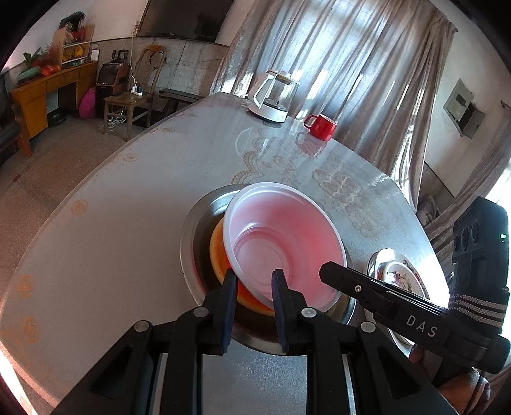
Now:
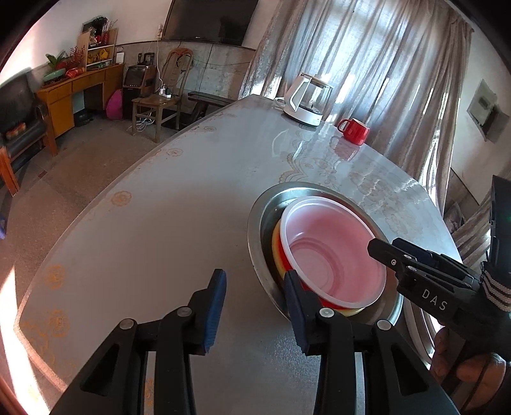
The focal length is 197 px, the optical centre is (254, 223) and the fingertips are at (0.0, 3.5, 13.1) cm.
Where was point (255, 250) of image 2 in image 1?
[186, 257]
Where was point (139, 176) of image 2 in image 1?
[96, 183]
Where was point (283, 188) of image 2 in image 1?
[231, 189]
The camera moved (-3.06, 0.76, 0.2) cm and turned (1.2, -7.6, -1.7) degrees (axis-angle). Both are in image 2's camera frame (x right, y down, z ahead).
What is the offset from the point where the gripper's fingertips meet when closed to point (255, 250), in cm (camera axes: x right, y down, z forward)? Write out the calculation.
In image 1: (186, 257)
Lens distortion: too large to triangulate
Estimated depth ≈ 13.5 cm
Right of the camera = (x - centre x) × depth / focal length = (255 - 254) × 13.5 / 197 = 0.1 cm
Down from the camera = (y - centre y) × depth / focal length = (250 - 223) × 13.5 / 197 = 1.9 cm
Offset = (right, down, depth) - fingertips = (0.1, 1.9, 13.5) - (0.0, 3.5, 13.1) = (0.1, -1.6, 0.4) cm
Between the fingers? maybe
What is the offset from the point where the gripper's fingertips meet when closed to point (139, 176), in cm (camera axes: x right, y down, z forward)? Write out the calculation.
In image 1: (96, 183)
Lens distortion: too large to triangulate
Estimated depth ≈ 22.1 cm
Right of the camera ≈ -15.0 cm
Down from the camera ≈ -6.2 cm
Offset = (right, down, depth) - fingertips = (-15.0, -6.2, 22.1) - (0.0, 3.5, 13.1) = (-15.0, -9.7, 9.0) cm
Between the fingers? no
